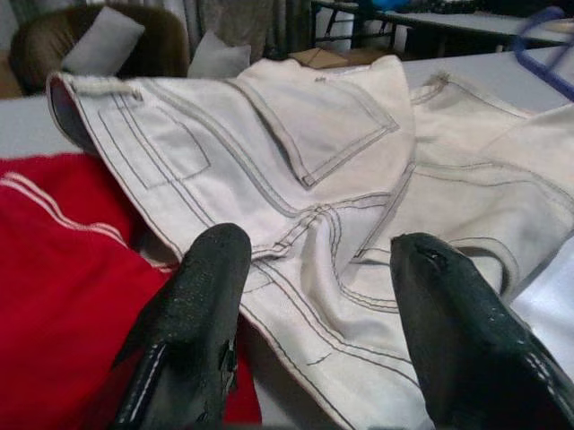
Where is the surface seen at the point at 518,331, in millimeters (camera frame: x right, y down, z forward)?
(39, 20, 62)

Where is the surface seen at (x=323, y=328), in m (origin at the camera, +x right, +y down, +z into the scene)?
(0.014, 0.049, 0.159)

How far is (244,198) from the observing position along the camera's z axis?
251 mm

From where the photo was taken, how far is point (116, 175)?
230 millimetres

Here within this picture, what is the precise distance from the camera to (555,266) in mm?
240

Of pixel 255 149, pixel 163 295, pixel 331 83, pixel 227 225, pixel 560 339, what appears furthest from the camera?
pixel 331 83

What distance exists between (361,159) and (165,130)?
15.7 centimetres

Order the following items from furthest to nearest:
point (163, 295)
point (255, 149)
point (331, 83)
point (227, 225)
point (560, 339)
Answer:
point (331, 83) → point (255, 149) → point (560, 339) → point (227, 225) → point (163, 295)

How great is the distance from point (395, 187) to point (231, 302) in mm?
224

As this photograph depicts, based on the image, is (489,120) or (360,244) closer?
(360,244)

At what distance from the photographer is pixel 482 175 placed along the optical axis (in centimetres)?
31.0

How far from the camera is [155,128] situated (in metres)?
0.27

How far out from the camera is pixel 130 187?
0.753 ft

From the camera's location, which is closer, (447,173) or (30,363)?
(30,363)

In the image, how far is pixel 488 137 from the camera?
39.5 cm

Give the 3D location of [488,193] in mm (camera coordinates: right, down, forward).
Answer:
(150, -17, 275)

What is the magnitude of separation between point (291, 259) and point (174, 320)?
142 mm

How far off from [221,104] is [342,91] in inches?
5.39

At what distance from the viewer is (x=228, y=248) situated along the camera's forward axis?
8.4 centimetres

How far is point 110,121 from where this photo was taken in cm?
26.1

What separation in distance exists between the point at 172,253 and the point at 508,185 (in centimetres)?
25.5

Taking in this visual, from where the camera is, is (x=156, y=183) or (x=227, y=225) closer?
(x=227, y=225)

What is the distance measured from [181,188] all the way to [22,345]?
132 millimetres
